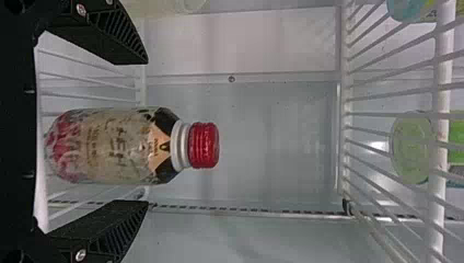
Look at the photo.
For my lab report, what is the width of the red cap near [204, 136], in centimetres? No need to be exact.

2 cm

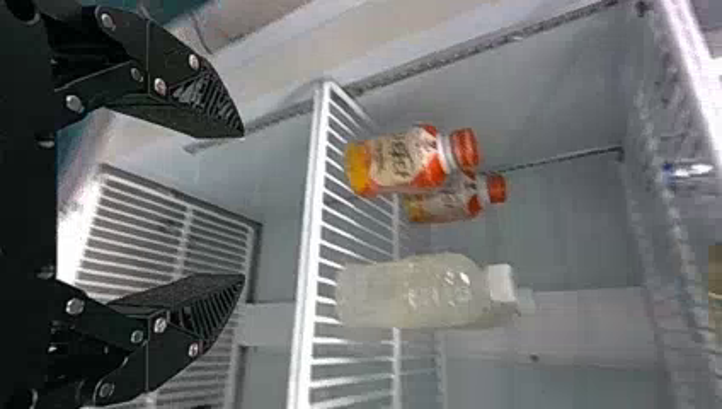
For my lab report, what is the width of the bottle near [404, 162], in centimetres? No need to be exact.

6 cm

